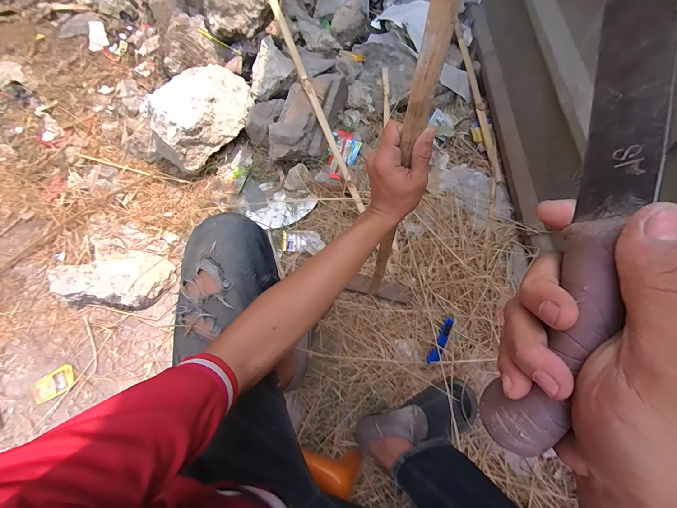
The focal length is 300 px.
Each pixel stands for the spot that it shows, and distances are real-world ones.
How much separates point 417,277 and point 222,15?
1088mm

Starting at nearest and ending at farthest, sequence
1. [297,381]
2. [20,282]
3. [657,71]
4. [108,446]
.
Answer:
1. [657,71]
2. [108,446]
3. [297,381]
4. [20,282]

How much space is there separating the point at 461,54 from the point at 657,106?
48.86 inches

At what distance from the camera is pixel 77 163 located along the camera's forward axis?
1008mm

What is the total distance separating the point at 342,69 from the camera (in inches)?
41.57

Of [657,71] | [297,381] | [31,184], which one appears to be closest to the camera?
[657,71]

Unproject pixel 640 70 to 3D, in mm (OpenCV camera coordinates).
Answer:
(146, -88, 143)

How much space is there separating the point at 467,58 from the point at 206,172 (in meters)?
1.045

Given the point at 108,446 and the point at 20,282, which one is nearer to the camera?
the point at 108,446

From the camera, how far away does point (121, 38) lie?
1.203 metres

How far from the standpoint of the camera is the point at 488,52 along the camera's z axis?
108.3cm

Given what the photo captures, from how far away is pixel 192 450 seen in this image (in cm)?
28.0

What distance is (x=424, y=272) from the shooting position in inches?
34.34

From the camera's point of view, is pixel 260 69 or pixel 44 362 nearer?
pixel 44 362

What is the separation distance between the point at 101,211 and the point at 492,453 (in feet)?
4.399

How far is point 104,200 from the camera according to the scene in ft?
3.229

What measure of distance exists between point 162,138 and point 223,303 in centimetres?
68.0

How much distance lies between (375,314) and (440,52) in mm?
703

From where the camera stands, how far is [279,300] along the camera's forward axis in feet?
1.232

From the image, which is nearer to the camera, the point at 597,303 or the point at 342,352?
the point at 597,303

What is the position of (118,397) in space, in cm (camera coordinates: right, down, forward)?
(-19.2, 12.5, 25.9)

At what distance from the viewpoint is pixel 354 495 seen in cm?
70.4

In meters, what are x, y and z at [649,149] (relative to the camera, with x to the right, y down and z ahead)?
(0.142, -0.047, 0.136)
